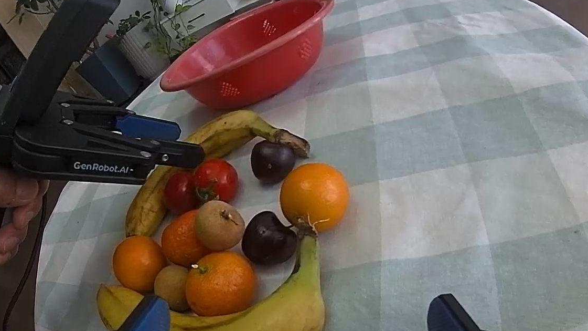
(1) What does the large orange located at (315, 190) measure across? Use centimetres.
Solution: 3.5 centimetres.
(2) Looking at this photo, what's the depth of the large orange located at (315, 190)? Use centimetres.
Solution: 15.9 centimetres.
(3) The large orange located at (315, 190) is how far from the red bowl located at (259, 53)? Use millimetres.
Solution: 130 millimetres.
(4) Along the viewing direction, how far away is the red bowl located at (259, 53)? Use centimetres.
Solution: 22.2 centimetres.
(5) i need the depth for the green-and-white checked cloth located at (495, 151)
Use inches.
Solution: 6.2 inches.
